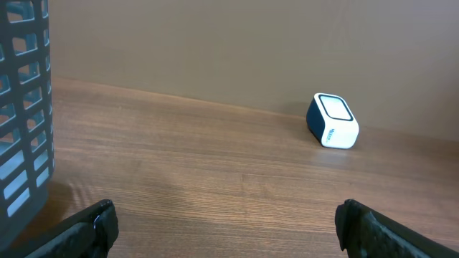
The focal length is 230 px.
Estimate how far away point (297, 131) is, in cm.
57.8
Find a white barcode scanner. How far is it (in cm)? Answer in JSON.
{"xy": [330, 119], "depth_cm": 51.8}
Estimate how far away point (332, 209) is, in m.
0.362
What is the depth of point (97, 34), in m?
0.534
